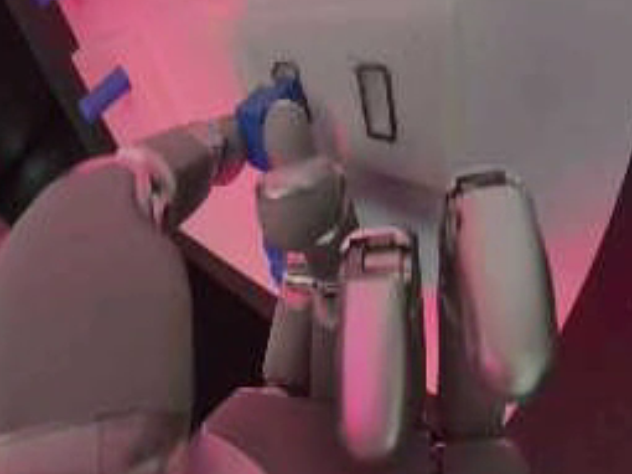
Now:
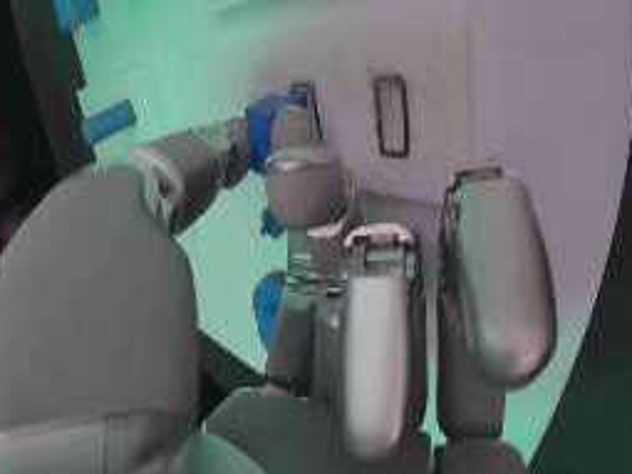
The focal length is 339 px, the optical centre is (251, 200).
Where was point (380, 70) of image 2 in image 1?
[362, 59]
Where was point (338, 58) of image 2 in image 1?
[319, 40]
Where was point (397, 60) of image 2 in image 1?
[381, 49]
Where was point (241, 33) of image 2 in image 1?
[219, 6]
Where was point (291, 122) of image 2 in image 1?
[281, 119]
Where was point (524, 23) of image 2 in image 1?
[525, 17]
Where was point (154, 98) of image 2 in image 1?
[147, 65]
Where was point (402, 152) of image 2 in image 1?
[390, 136]
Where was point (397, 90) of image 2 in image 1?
[382, 79]
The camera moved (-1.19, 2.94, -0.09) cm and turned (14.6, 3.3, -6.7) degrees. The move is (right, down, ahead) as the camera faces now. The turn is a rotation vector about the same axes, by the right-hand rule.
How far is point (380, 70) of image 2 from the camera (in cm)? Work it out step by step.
Same point in image 1: (362, 59)
Lens distortion: too large to triangulate
Depth: about 10.7 cm
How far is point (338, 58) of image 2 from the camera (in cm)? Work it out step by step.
Same point in image 1: (319, 40)
Lens distortion: too large to triangulate
Depth: about 11.6 cm
